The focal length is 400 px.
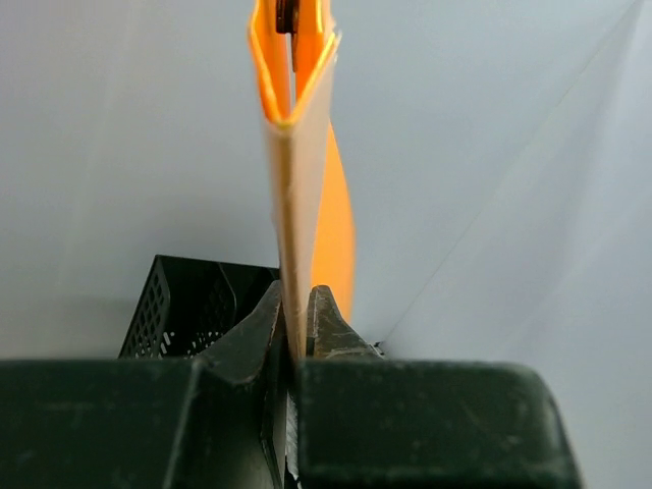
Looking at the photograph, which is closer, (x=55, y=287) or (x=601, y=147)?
(x=55, y=287)

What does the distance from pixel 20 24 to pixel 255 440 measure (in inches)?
18.33

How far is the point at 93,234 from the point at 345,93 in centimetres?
40.0

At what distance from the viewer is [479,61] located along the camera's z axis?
26.48 inches

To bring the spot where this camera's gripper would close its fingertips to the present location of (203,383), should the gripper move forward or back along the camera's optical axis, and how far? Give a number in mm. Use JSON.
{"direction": "back", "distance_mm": 108}

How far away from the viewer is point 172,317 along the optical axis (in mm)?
557

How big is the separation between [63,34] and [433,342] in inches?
37.41

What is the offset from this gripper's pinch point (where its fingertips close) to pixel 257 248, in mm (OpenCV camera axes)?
(-99, -17, 533)

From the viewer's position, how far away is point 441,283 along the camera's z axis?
102.3 cm

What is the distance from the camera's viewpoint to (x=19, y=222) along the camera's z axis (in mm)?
469

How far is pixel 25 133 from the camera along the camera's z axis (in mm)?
418

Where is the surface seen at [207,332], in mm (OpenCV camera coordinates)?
(-159, 121, 573)

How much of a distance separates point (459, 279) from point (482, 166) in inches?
11.18

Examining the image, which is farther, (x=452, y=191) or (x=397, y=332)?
(x=397, y=332)

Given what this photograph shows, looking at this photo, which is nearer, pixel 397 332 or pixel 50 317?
pixel 50 317

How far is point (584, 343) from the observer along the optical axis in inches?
30.72

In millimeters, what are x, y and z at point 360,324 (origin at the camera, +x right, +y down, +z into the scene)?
(106, 192, 1013)

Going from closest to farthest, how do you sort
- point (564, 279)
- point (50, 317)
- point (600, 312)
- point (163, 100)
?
point (163, 100), point (50, 317), point (600, 312), point (564, 279)

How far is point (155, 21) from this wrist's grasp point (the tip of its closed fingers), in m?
0.403

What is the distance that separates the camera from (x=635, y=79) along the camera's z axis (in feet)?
2.515

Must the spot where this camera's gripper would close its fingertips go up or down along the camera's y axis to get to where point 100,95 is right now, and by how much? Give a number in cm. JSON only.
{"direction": "up", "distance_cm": 18.3}

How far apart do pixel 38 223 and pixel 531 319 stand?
0.902 meters

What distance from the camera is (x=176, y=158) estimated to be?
0.517 metres

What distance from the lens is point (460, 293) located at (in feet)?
3.222

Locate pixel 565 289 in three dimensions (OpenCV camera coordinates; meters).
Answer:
(0.509, 0.085, 0.815)

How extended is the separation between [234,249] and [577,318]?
68.4 cm

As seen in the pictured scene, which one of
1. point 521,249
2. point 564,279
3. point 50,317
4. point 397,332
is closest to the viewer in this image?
point 50,317
